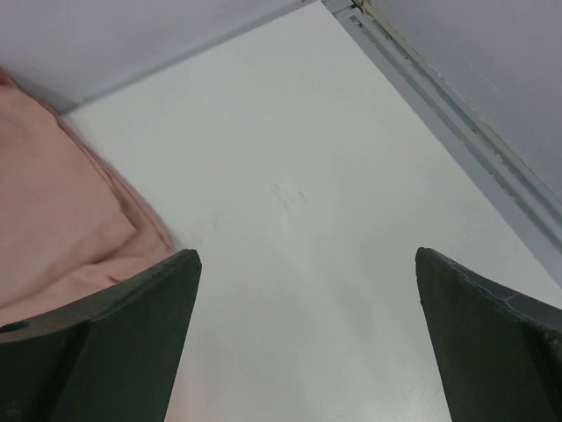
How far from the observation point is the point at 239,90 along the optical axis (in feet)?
1.49

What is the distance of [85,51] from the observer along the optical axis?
47.0cm

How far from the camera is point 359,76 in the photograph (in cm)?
43.0

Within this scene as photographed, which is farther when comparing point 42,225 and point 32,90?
point 32,90

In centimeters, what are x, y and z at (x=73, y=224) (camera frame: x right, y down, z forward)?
(-20.5, 1.4, 39.0)

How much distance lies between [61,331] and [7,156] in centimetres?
46.7

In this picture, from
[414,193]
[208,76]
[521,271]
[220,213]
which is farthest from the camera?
[208,76]

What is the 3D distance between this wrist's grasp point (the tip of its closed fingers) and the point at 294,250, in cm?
20.7

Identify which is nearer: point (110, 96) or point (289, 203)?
point (289, 203)

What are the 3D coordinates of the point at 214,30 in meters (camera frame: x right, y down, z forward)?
(-0.087, -0.240, 0.511)

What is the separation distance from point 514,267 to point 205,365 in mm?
276

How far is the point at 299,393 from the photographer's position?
0.993ft

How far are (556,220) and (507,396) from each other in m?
0.34

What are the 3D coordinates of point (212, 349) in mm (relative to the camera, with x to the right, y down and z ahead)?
(-59, 120, 332)

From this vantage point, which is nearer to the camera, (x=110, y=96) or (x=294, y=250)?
(x=294, y=250)

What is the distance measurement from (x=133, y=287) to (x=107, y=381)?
1.01 inches

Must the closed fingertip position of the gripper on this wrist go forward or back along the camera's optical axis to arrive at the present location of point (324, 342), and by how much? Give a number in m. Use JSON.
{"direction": "forward", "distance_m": 0.166}

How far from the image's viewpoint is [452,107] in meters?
0.41

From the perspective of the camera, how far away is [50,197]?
0.42 metres

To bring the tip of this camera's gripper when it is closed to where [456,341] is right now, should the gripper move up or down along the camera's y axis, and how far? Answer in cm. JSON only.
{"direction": "down", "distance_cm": 2.0}

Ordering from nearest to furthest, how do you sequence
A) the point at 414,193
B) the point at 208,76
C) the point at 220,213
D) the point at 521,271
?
the point at 521,271, the point at 414,193, the point at 220,213, the point at 208,76

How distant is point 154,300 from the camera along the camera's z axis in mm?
110

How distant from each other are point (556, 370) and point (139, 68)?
1.796ft

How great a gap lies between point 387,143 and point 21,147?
40.9 centimetres

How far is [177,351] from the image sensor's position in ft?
0.42

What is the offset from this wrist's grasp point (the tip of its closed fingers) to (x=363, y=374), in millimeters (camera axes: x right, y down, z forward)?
(56, 114, 150)

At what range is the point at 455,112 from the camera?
406 mm
